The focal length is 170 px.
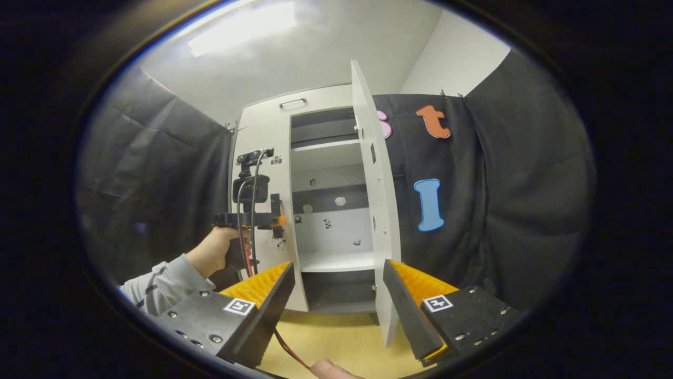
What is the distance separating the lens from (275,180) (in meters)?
0.49

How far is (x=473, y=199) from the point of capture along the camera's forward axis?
721 millimetres

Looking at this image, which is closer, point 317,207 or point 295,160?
point 295,160

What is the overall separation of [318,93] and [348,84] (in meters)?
0.14

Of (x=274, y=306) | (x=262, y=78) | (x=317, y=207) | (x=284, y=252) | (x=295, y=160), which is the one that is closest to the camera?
(x=274, y=306)

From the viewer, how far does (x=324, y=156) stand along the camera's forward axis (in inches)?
25.02

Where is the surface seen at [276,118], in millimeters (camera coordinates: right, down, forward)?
(-229, -319, 540)

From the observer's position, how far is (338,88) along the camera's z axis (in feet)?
1.83

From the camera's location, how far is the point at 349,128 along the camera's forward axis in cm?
71.2

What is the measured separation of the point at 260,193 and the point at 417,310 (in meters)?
0.32

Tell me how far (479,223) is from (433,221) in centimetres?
32.3

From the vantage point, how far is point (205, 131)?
29.82 inches

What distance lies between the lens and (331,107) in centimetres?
54.0

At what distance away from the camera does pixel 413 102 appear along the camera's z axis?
2.875ft

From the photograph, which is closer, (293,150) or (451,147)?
(293,150)

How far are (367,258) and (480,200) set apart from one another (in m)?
0.74

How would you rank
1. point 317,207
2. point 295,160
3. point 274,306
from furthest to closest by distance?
point 317,207, point 295,160, point 274,306

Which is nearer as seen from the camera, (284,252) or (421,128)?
(284,252)

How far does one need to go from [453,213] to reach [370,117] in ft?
2.66

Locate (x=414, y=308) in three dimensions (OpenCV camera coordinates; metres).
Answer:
(0.045, 0.076, 0.069)

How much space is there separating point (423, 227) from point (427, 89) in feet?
5.21

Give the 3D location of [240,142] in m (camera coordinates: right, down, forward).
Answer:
(-0.350, -0.207, 0.510)

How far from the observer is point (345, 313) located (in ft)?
1.65
